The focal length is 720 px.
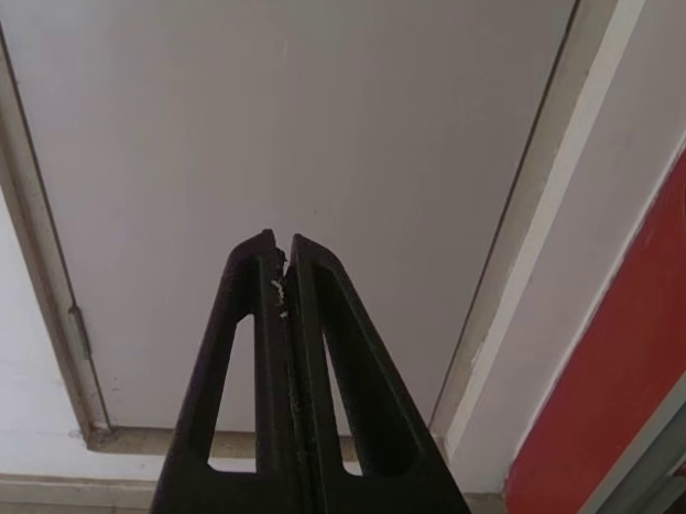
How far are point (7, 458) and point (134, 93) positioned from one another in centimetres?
70.9

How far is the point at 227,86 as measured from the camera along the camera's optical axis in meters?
0.67

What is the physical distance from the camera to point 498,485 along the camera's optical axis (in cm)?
116.1

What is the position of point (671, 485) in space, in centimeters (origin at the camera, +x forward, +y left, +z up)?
(79.8, -33.3, -23.8)

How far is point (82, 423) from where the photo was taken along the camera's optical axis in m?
1.02

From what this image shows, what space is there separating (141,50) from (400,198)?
0.31 m

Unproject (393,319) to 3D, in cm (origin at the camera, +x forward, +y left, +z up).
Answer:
(91.8, -5.9, -7.8)

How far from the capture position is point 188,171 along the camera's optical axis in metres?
0.73

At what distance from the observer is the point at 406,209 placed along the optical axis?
79.1cm

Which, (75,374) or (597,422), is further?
(75,374)

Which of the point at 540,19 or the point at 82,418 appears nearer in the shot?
the point at 540,19

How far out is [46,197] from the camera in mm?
742

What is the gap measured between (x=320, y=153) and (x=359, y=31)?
133 mm

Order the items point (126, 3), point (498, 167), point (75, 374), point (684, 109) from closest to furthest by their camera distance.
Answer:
point (126, 3) < point (684, 109) < point (498, 167) < point (75, 374)

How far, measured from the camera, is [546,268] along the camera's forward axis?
819mm

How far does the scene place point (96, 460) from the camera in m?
1.08

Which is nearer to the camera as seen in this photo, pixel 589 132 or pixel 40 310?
pixel 589 132

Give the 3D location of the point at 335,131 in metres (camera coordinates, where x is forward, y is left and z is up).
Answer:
(0.710, 0.010, 0.122)

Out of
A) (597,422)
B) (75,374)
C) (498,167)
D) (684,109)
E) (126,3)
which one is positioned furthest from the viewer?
(75,374)

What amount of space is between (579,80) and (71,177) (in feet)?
1.63

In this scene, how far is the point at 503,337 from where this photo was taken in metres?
0.90

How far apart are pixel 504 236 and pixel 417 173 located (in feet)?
0.45

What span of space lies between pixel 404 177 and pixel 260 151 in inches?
5.92
